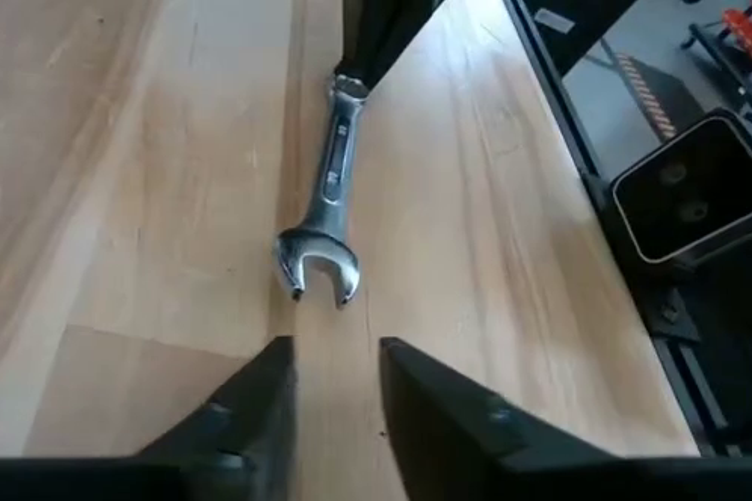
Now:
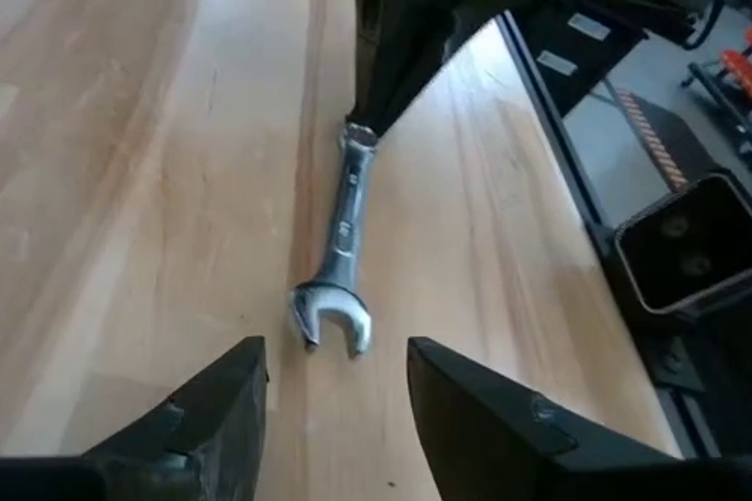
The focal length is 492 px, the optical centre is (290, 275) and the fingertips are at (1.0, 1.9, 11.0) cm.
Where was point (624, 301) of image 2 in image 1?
[621, 252]
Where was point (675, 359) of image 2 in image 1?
[672, 310]
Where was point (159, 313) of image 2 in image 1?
[141, 265]
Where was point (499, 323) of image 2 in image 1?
[493, 274]
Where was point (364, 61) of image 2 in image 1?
[352, 12]
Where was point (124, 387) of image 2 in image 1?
[106, 339]
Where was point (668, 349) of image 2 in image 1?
[665, 300]
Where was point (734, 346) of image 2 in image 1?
[732, 294]
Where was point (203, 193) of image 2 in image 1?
[185, 145]
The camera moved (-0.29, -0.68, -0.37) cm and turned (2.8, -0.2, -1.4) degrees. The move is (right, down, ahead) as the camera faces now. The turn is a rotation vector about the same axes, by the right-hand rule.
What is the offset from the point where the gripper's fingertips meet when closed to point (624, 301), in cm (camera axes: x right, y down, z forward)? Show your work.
In image 1: (621, 252)
Lens distortion: small
Corrected for the turn = (621, 252) rotated by (-2.8, 0.2, 1.4) degrees = (623, 284)
Disparity in y = 284 - 301 = -17 px
Pixels from centre = 284 - 275 = 9 px
Depth = (focal length * move down - pixels from centre * move ahead) / disparity = (492 * (-0.68) - 9 * (-0.37)) / (-17) = (-334.56 - (-3.33)) / (-17) = -331.23 / (-17) = 19.5 cm
Right of the camera ≈ 13.4 cm
Down from the camera ≈ 1.0 cm
From the fingertips = (right, down, depth) - fingertips = (13.4, 1.0, 19.5) - (1.0, 1.9, 11.0) = (12.4, -0.9, 8.5) cm
Between the fingers? no
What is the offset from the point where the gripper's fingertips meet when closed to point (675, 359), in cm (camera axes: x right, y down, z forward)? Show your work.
In image 1: (672, 310)
Lens distortion: small, but the shift is too small to rely on once the turn is undone
Depth ≈ 17.8 cm
Right of the camera ≈ 14.1 cm
Down from the camera ≈ 3.1 cm
From the fingertips = (right, down, depth) - fingertips = (14.1, 3.1, 17.8) - (1.0, 1.9, 11.0) = (13.1, 1.2, 6.8) cm
Between the fingers? no
